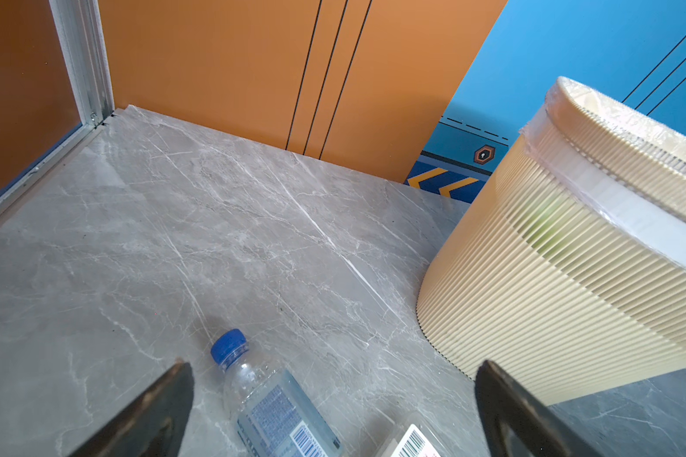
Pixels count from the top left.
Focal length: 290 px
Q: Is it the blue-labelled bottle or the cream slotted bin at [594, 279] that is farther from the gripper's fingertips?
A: the cream slotted bin
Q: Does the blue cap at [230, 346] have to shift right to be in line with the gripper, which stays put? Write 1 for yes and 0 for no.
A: 1
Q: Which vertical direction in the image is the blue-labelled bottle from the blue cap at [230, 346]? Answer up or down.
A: down
